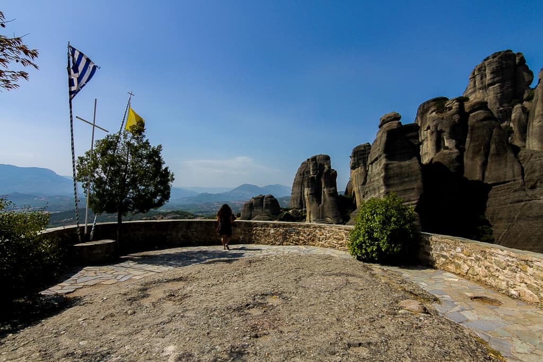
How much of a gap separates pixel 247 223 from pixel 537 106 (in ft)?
90.4

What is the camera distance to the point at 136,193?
11023 millimetres

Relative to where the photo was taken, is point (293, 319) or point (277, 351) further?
point (293, 319)

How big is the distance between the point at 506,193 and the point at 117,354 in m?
23.3

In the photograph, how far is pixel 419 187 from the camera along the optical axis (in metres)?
20.9

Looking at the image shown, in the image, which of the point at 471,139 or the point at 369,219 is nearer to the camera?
the point at 369,219

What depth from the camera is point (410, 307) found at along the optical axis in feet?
16.4

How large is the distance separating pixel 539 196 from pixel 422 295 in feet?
56.6

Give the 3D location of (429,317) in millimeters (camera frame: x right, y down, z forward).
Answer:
(2607, 2253, 4574)

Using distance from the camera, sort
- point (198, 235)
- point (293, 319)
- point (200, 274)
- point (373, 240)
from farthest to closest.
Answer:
point (198, 235) > point (373, 240) > point (200, 274) > point (293, 319)

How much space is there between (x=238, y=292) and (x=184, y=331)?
1722 mm

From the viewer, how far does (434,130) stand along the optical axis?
2869cm

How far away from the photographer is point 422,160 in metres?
32.5

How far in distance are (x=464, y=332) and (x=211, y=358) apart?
3694 millimetres

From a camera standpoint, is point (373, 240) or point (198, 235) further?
point (198, 235)

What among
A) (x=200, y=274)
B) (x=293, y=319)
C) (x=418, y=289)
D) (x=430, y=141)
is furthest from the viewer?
(x=430, y=141)

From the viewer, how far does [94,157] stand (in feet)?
34.8

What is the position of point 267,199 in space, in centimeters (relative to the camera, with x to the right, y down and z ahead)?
(-69, 322, 4812)

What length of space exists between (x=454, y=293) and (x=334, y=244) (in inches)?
223

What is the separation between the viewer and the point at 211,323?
4.37m

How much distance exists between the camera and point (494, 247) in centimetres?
621

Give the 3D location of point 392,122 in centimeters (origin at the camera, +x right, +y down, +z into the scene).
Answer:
(1057, -513, 2422)

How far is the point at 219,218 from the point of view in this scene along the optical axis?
11750mm
